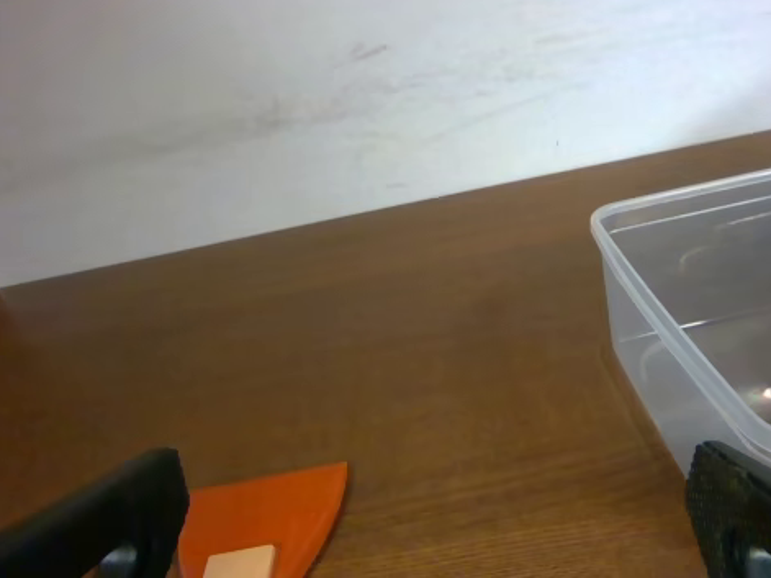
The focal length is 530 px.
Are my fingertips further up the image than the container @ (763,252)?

No.

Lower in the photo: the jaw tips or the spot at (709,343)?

In the photo, the jaw tips appear lower than the spot at (709,343).

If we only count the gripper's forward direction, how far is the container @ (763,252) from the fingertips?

Approximately 234 mm.

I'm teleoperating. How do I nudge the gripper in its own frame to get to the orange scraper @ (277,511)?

It's 88 mm left, 163 mm down and 131 mm forward.

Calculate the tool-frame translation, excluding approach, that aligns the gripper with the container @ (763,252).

In the gripper frame, pointing the fingers straight at the container @ (763,252) calls for a shift of 201 mm right and 55 mm down.

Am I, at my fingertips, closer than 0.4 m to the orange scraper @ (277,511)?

Yes

